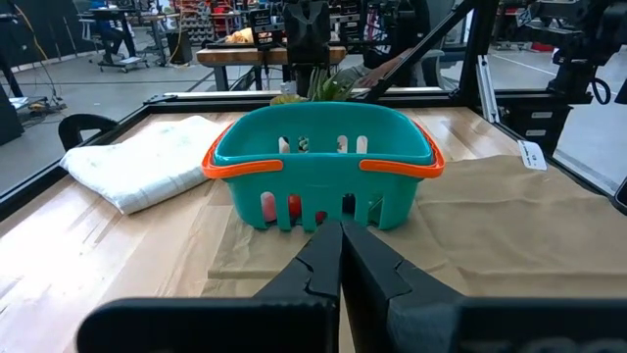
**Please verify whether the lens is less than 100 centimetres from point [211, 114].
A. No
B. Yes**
B. Yes

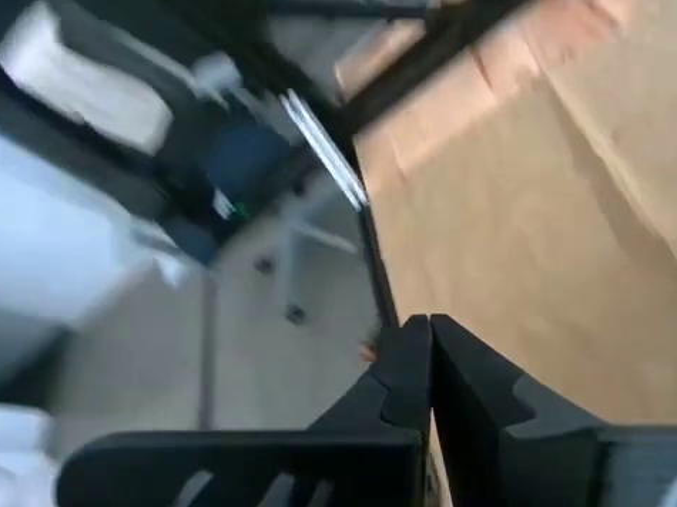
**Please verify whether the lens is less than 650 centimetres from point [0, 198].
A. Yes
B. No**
A. Yes

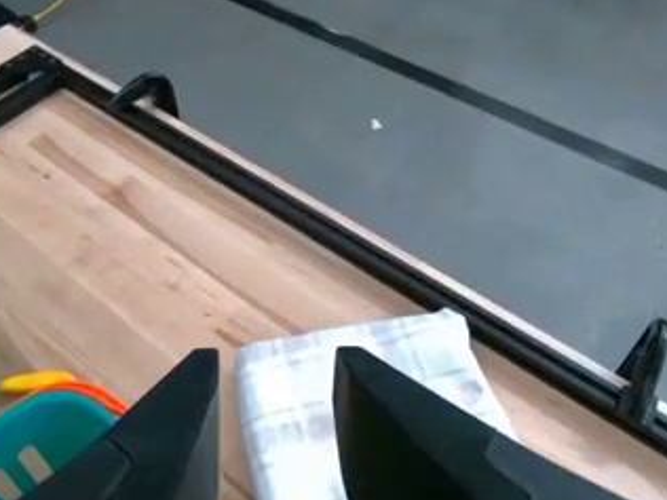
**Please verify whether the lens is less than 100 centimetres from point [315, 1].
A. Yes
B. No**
B. No

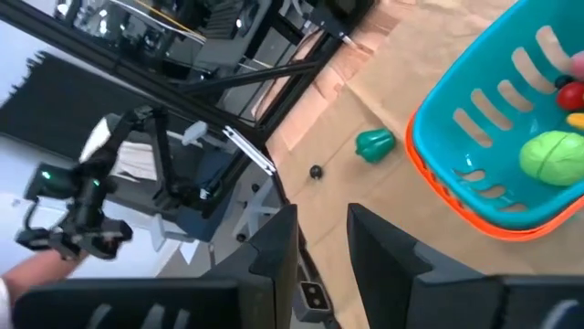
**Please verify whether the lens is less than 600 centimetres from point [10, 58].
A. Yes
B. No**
A. Yes

